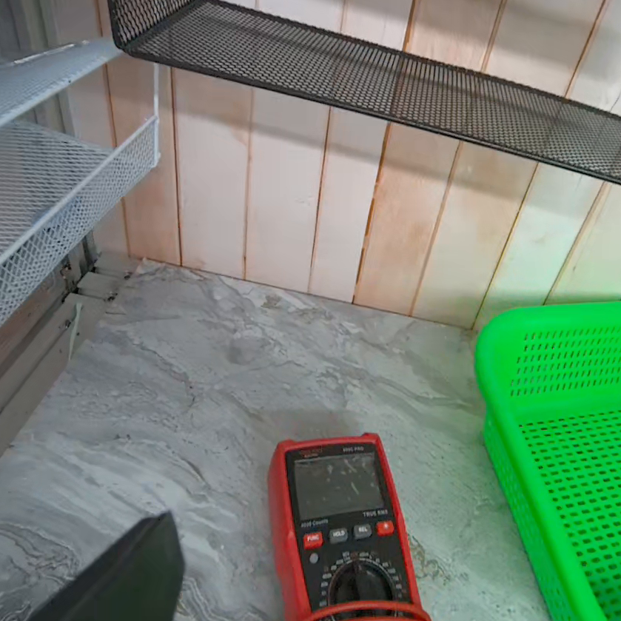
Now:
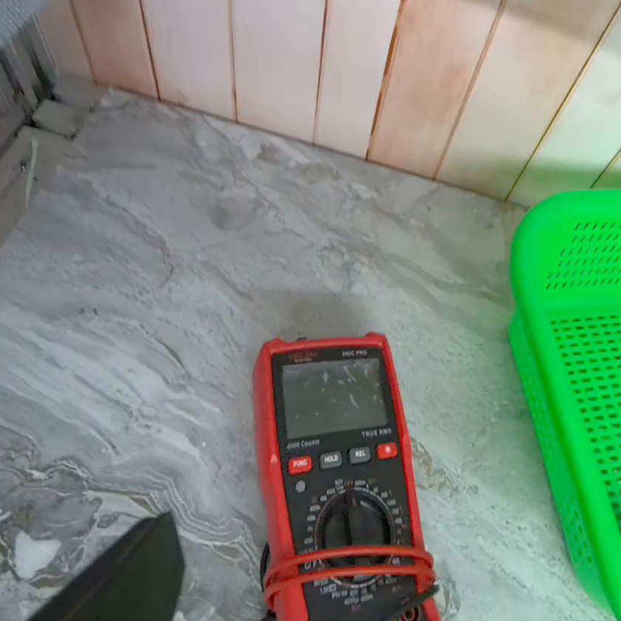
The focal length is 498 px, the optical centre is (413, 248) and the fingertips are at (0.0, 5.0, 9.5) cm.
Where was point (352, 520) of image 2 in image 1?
[359, 586]
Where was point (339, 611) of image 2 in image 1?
out of view
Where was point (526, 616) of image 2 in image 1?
out of view
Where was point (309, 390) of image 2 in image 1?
[316, 479]
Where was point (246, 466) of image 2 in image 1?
[259, 565]
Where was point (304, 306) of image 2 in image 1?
[306, 423]
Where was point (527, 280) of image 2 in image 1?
[492, 384]
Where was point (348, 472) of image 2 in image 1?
[353, 546]
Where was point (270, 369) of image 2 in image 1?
[284, 463]
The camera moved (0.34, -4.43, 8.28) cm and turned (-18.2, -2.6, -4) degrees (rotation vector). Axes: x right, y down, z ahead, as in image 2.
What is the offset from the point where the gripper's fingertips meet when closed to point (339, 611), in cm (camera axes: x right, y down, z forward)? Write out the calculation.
In image 1: out of view, so can't triangulate
Estimated depth ≈ 22.1 cm
Right of the camera ≈ -3.3 cm
Down from the camera ≈ 15.1 cm
Offset = (right, down, depth) − fingertips = (-3.3, 15.1, 22.1) − (0.0, 5.0, 9.5) = (-3.3, 10.1, 12.6) cm
Between the fingers? no
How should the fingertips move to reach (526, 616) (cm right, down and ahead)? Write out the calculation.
In image 1: out of view, so can't triangulate
Estimated depth ≈ 28.7 cm
Right of the camera ≈ 6.6 cm
Down from the camera ≈ 19.8 cm
Offset = (right, down, depth) − fingertips = (6.6, 19.8, 28.7) − (0.0, 5.0, 9.5) = (6.6, 14.8, 19.2) cm
Between the fingers? no
